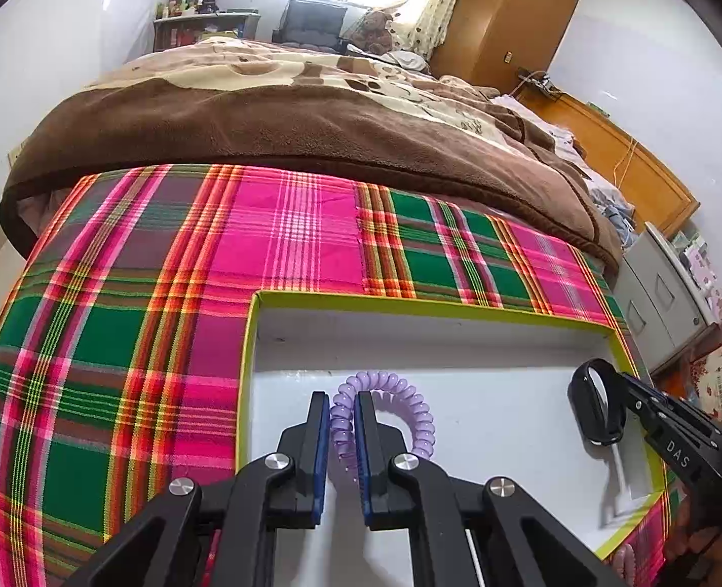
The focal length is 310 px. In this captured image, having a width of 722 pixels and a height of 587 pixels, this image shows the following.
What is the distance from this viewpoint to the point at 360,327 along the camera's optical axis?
148mm

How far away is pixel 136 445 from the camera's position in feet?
0.312

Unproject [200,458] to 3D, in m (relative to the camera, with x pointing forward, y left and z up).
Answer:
(0.103, 0.066, -0.067)

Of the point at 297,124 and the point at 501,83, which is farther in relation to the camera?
the point at 501,83

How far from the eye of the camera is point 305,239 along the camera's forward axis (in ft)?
0.669

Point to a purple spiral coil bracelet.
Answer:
(414, 410)

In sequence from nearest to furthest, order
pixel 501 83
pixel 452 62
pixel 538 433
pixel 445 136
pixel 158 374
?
pixel 158 374
pixel 538 433
pixel 445 136
pixel 501 83
pixel 452 62

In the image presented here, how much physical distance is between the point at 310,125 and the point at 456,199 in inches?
12.31

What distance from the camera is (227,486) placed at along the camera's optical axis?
6.3 centimetres

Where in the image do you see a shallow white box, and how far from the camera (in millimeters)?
(448, 341), 166 millimeters

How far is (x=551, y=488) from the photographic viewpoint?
0.432 ft

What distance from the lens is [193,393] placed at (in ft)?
0.394

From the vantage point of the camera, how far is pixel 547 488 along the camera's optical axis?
0.430 feet

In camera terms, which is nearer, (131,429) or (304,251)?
(131,429)

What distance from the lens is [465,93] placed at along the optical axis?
3.597 ft

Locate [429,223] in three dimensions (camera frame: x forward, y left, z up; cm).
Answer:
(25.9, -5.9, 6.1)

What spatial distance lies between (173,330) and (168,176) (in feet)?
0.502

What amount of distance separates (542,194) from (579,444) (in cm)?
69.1

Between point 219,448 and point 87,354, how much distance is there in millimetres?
86
